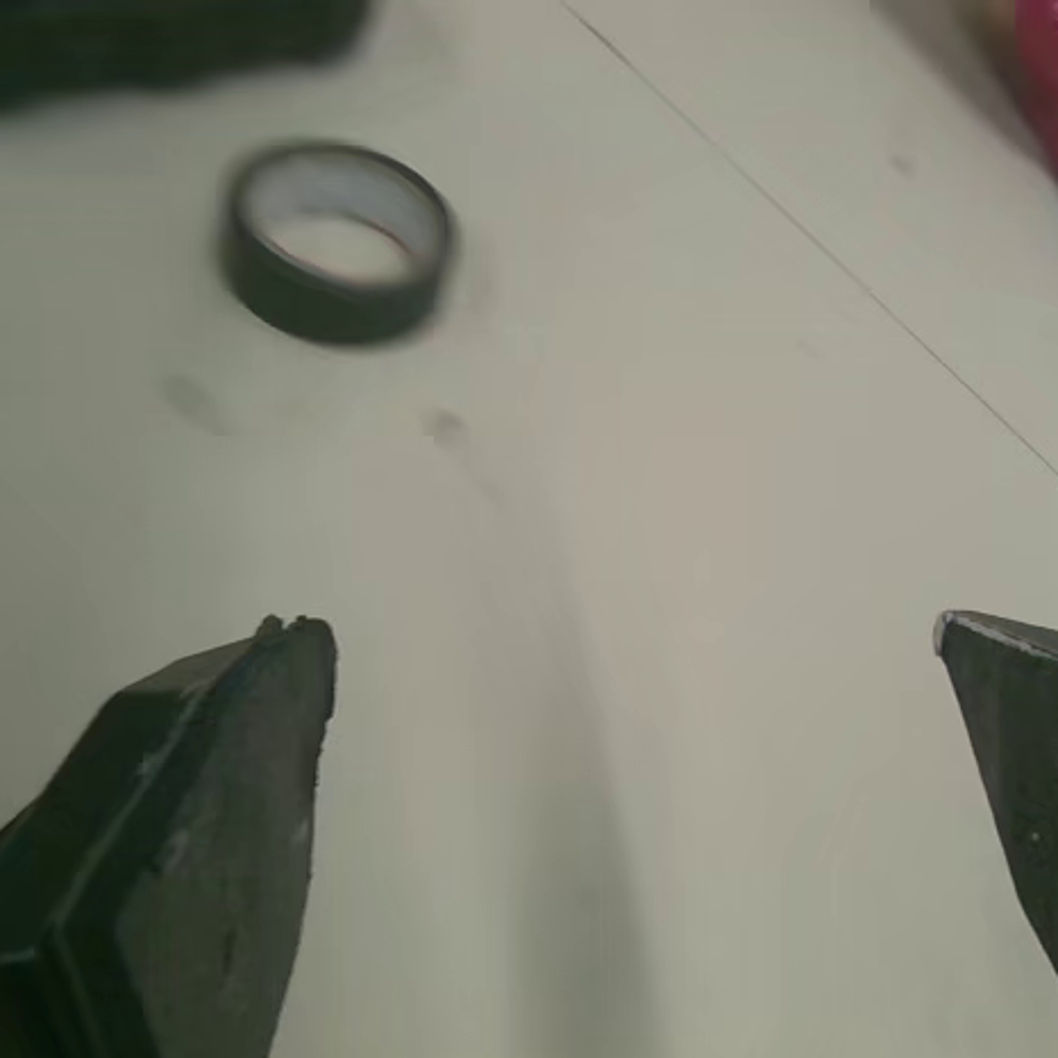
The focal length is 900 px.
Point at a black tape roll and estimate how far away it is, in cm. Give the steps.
Location: (314, 180)
Opposite edges: (226, 228), (449, 260)
Span in the image = sqrt((449 - 226)^2 + (260 - 228)^2) = 225 px
Physical span: about 4.8 cm
Distance from the camera = focal length * physical span / span in the image = 900 * 4.8 / 225 = 19.2 cm
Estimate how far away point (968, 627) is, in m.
0.095
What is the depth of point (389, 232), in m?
0.211
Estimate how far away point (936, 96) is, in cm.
36.2
